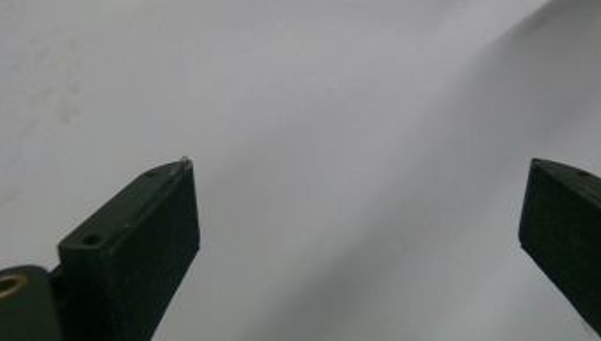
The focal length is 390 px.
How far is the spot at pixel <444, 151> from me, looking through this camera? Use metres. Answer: It's 0.181 m away.
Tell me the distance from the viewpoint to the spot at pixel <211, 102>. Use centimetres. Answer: It's about 22.0 cm away.
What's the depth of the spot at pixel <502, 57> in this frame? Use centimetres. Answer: Estimated at 21.0 cm.
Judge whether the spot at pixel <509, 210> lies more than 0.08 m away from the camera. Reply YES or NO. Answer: YES.
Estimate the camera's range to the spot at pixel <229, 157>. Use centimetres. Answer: Looks like 19.7 cm.
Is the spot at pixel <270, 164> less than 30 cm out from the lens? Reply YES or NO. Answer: YES.
